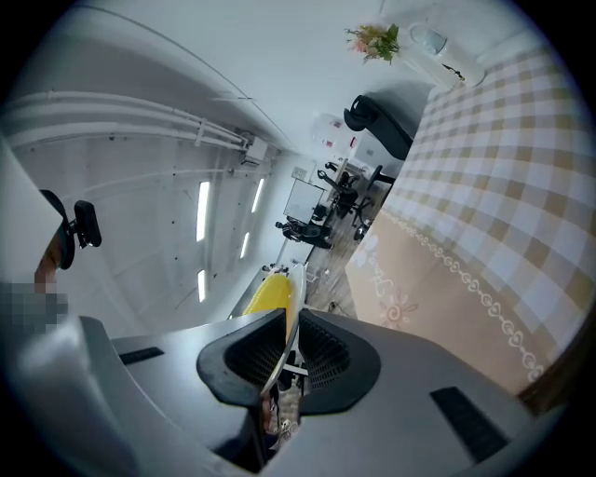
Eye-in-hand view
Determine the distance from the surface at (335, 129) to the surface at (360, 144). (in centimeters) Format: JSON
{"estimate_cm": 26.6}
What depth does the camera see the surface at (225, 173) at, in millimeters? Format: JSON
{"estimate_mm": 2878}
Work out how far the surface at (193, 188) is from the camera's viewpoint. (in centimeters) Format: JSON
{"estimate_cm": 229.8}
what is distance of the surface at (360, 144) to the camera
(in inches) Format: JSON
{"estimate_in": 40.9}
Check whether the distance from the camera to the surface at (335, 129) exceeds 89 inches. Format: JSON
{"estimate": false}
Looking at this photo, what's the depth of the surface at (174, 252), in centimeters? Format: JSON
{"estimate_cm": 244.1}
